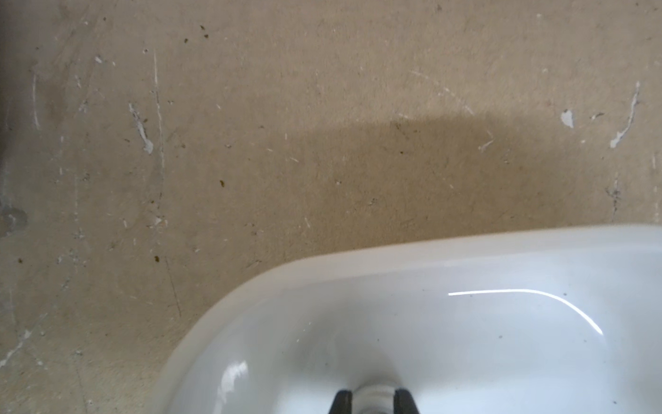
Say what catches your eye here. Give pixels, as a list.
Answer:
- box (465,252)

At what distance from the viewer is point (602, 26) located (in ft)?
0.43

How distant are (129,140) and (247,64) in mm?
66

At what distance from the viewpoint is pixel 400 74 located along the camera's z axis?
147 mm

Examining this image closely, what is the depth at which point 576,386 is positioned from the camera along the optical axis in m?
0.11

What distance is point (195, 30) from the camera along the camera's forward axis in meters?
0.17

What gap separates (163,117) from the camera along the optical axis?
0.17m

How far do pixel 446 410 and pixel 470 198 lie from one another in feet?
0.27

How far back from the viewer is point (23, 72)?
0.19 metres

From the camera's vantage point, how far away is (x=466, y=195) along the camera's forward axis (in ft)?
0.43

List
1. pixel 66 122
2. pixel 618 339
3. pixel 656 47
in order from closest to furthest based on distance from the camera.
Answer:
pixel 618 339, pixel 656 47, pixel 66 122

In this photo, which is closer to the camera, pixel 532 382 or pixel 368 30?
pixel 532 382

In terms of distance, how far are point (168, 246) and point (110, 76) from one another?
0.280ft

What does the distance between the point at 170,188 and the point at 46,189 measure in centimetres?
6.2

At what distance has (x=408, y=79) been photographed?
14.6 centimetres

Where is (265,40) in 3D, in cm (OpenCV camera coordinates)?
(-2.9, -7.4, 16.3)

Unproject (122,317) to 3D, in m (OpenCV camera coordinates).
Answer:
(-0.092, 0.048, 0.155)

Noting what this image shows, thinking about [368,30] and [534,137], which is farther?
[368,30]
